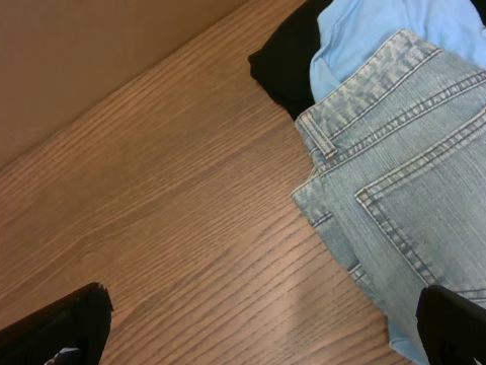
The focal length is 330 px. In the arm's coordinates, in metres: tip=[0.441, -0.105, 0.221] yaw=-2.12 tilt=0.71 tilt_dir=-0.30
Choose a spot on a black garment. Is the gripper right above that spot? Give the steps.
Black garment: at (280, 61)
Where the gripper would land: (313, 279)
Offset right in the image ≈ -0.025 m
Offset up in the image ≈ 0.218 m
Image right, in the arm's axes = (cos(yaw), sin(yaw)) = (cos(-2.12), sin(-2.12)) = (-0.522, -0.853)
Image up, in the arm's axes = (-sin(yaw), cos(yaw)) = (0.853, -0.522)
Move = offset right × image right + offset up × image up = -0.025 × (-0.522, -0.853) + 0.218 × (0.853, -0.522) = (0.199, -0.092) m
Goal = tip + move = (0.441, -0.105) + (0.199, -0.092) = (0.640, -0.197) m
Length of the move = √(0.199² + (-0.092)²) = 0.219 m
Lined up (within 0.02 m)? 0.219 ≥ 0.02, so no
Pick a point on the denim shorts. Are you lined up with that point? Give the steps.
Denim shorts: at (442, 198)
Where the gripper would land: (313, 279)
Offset right in the image ≈ 0.105 m
Offset up in the image ≈ 0.063 m
Image right, in the arm's axes = (cos(yaw), sin(yaw)) = (cos(-2.12), sin(-2.12)) = (-0.522, -0.853)
Image up, in the arm's axes = (-sin(yaw), cos(yaw)) = (0.853, -0.522)
Move = offset right × image right + offset up × image up = 0.105 × (-0.522, -0.853) + 0.063 × (0.853, -0.522) = (-0.001, -0.122) m
Goal = tip + move = (0.441, -0.105) + (-0.001, -0.122) = (0.440, -0.227) m
Length of the move = √((-0.001)² + (-0.122)²) = 0.122 m
Lined up (within 0.02 m)? 0.122 ≥ 0.02, so no
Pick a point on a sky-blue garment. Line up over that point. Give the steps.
Sky-blue garment: at (359, 23)
Where the gripper would land: (313, 279)
Offset right in the image ≈ 0.054 m
Offset up in the image ≈ 0.236 m
Image right, in the arm's axes = (cos(yaw), sin(yaw)) = (cos(-2.12), sin(-2.12)) = (-0.522, -0.853)
Image up, in the arm's axes = (-sin(yaw), cos(yaw)) = (0.853, -0.522)
Move = offset right × image right + offset up × image up = 0.054 × (-0.522, -0.853) + 0.236 × (0.853, -0.522) = (0.173, -0.169) m
Goal = tip + move = (0.441, -0.105) + (0.173, -0.169) = (0.614, -0.274) m
Length of the move = √(0.173² + (-0.169)²) = 0.242 m
Already lined up (within 0.02 m)? 0.242 ≥ 0.02, so no
